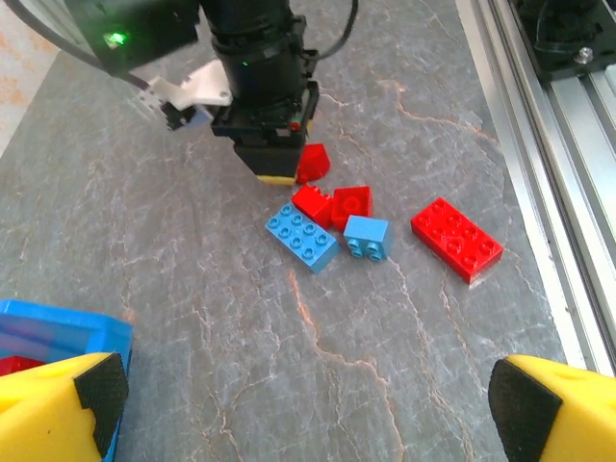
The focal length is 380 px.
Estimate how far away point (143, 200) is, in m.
0.443
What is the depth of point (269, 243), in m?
0.357
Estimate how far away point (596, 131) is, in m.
0.310
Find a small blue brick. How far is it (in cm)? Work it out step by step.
Location: (302, 236)
Edges: (278, 213), (331, 261)
Span in pixels = √((331 − 278)² + (261 − 213)²) = 72 px
Physical span ≈ 6.6 cm
Distance from the camera = focal length × physical span / span in pixels = 380 × 6.6 / 72 = 34.8 cm
